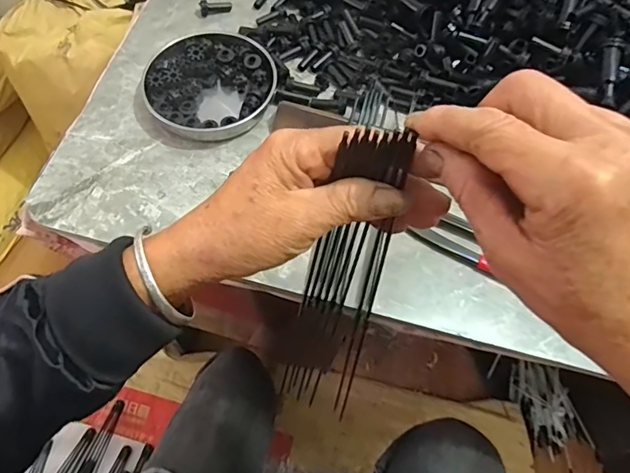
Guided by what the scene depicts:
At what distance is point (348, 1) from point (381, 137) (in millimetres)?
412

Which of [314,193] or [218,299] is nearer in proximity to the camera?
[314,193]

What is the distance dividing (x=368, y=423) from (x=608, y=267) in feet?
3.476

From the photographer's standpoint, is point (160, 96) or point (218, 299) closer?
point (160, 96)

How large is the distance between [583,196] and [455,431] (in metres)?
0.491

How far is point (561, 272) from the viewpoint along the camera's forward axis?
0.194 m

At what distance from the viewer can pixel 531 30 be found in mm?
509

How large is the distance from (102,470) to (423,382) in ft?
2.403

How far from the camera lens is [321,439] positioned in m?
1.135

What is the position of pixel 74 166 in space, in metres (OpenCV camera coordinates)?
(-0.246, -0.071, 0.470)

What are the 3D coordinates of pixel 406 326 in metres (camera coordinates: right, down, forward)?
(0.075, 0.074, 0.448)

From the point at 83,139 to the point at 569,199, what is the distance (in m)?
0.458

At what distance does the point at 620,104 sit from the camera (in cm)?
49.7

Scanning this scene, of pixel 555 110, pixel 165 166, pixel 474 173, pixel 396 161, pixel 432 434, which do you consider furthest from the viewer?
pixel 432 434

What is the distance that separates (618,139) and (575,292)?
0.057 metres

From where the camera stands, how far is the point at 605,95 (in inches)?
19.12

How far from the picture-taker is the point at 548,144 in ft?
0.611

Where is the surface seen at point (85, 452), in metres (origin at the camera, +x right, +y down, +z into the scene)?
(-0.504, 0.462, 1.087)

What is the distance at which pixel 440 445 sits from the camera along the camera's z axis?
59.1cm

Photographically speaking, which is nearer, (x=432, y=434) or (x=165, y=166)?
(x=165, y=166)

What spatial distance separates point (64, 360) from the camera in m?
0.252

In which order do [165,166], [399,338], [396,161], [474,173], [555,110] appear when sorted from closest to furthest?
[555,110] → [474,173] → [396,161] → [165,166] → [399,338]

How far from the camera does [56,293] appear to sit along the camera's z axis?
0.260 meters
